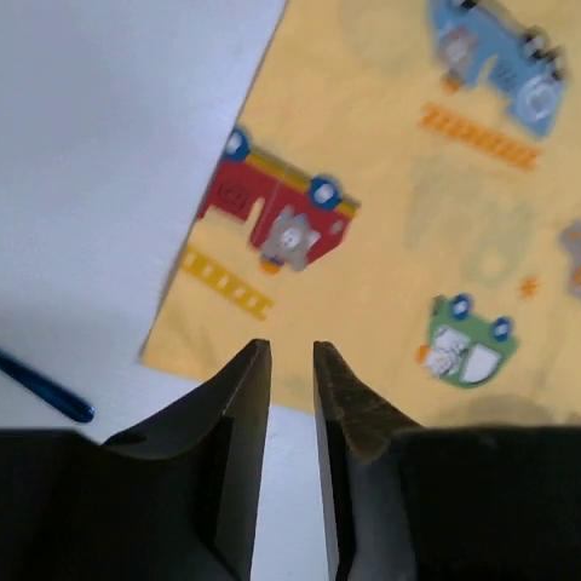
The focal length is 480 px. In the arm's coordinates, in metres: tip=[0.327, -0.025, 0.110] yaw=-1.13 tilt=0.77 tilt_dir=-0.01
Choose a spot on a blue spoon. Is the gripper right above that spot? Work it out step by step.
Blue spoon: pixel (57, 396)
Where the gripper would land: (216, 290)
Error right in the image ~ -0.079 m
Error up in the image ~ -0.046 m
Image right, in the arm's axes = (cos(yaw), sin(yaw)) = (cos(-1.13), sin(-1.13)) = (0.427, -0.904)
Image up, in the arm's axes = (-sin(yaw), cos(yaw)) = (0.904, 0.427)
Move = error right * image right + error up * image up = -0.079 * (0.427, -0.904) + (-0.046) * (0.904, 0.427) = (-0.075, 0.052) m
New position = tip + move = (0.327, -0.025) + (-0.075, 0.052) = (0.252, 0.027) m
Length of the move = sqrt((-0.075)**2 + 0.052**2) = 0.091 m
Lined up (within 0.02 m)? 0.091 >= 0.02, so no
